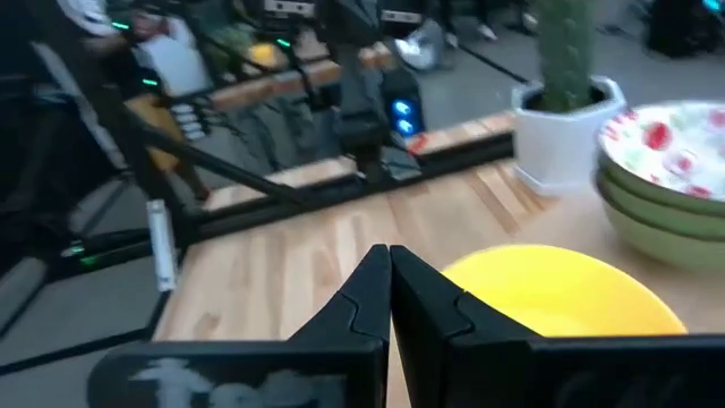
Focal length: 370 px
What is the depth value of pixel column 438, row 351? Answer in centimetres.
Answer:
It's roughly 6 cm from the lens.
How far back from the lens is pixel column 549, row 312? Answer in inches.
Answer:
Roughly 8 in.
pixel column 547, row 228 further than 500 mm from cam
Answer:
no
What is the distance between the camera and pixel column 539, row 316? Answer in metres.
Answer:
I'd say 0.21 m.
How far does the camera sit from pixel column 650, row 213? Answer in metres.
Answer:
Around 0.21 m.
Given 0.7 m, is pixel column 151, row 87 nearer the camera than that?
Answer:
no
